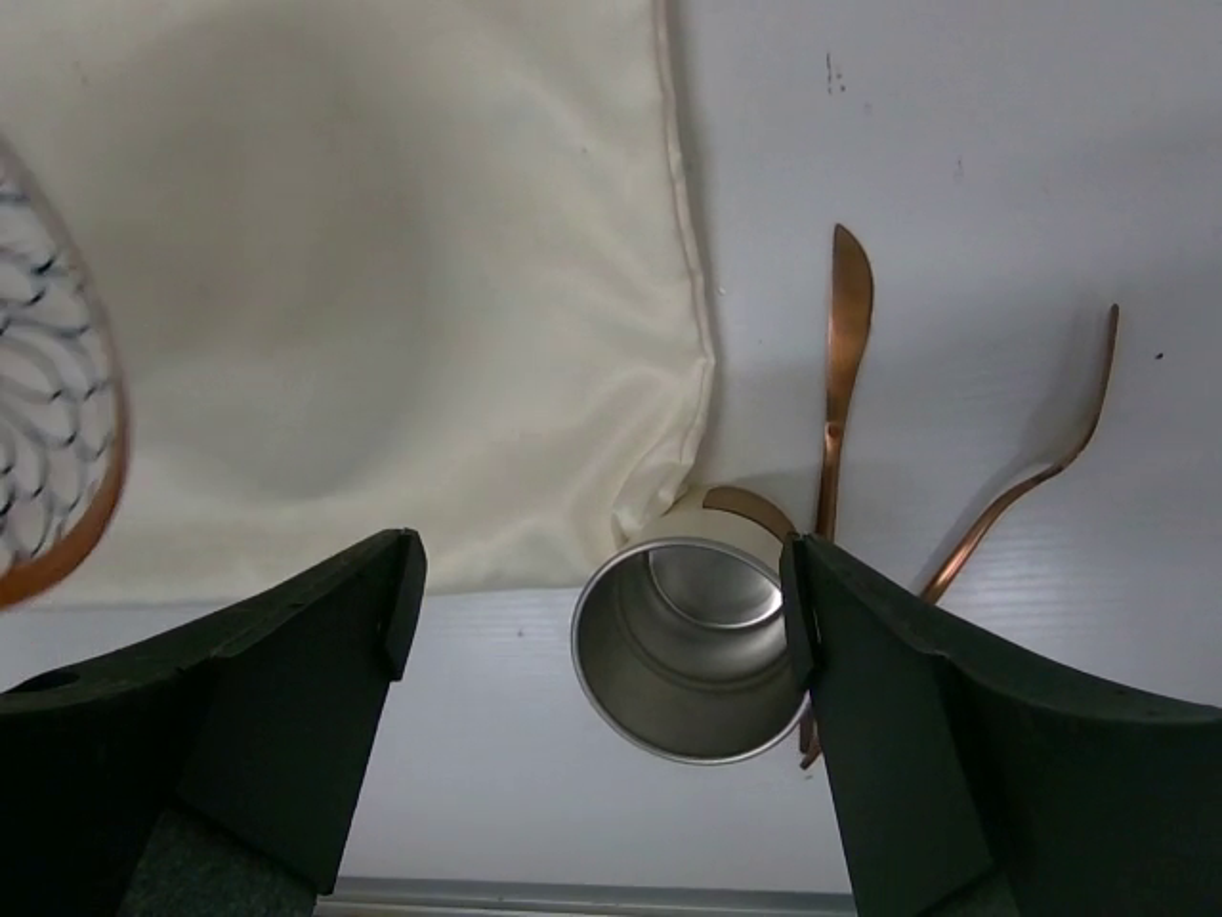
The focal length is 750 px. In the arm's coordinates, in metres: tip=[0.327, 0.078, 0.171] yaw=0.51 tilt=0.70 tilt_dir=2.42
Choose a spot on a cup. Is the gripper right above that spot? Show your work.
Cup: pixel (692, 640)
Spot straight below the gripper: (720, 420)
Gap right in the picture ≈ -0.004 m
Gap up in the picture ≈ -0.084 m
Picture right, in the arm's axes = (cos(yaw), sin(yaw)) = (cos(0.51), sin(0.51)) = (0.873, 0.488)
Picture up, in the arm's axes = (-sin(yaw), cos(yaw)) = (-0.488, 0.873)
Move = gap right · picture right + gap up · picture up = -0.004 · (0.873, 0.488) + (-0.084) · (-0.488, 0.873) = (0.037, -0.075) m
New position = tip + move = (0.327, 0.078) + (0.037, -0.075) = (0.364, 0.003) m
Length of the move = √(0.037² + (-0.075)²) = 0.084 m
Lined up (within 0.02 m)? 0.084 ≥ 0.02, so no
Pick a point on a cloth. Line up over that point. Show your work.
Cloth: pixel (382, 268)
Spot straight below the gripper: (720, 420)
Gap right in the picture ≈ -0.141 m
Gap up in the picture ≈ 0.058 m
Picture right, in the arm's axes = (cos(yaw), sin(yaw)) = (cos(0.51), sin(0.51)) = (0.873, 0.488)
Picture up, in the arm's axes = (-sin(yaw), cos(yaw)) = (-0.488, 0.873)
Move = gap right · picture right + gap up · picture up = -0.141 · (0.873, 0.488) + 0.058 · (-0.488, 0.873) = (-0.151, -0.018) m
New position = tip + move = (0.327, 0.078) + (-0.151, -0.018) = (0.176, 0.060) m
Length of the move = √((-0.151)² + (-0.018)²) = 0.152 m
Lined up to begin with (within 0.02 m)? 0.152 ≥ 0.02, so no
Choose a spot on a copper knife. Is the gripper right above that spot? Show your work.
Copper knife: pixel (842, 363)
Spot straight below the gripper: (720, 420)
Gap right in the picture ≈ 0.045 m
Gap up in the picture ≈ 0.024 m
Picture right, in the arm's axes = (cos(yaw), sin(yaw)) = (cos(0.51), sin(0.51)) = (0.873, 0.488)
Picture up, in the arm's axes = (-sin(yaw), cos(yaw)) = (-0.488, 0.873)
Move = gap right · picture right + gap up · picture up = 0.045 · (0.873, 0.488) + 0.024 · (-0.488, 0.873) = (0.028, 0.043) m
New position = tip + move = (0.327, 0.078) + (0.028, 0.043) = (0.355, 0.121) m
Length of the move = √(0.028² + 0.043²) = 0.051 m
Lined up (within 0.02 m)? 0.051 ≥ 0.02, so no
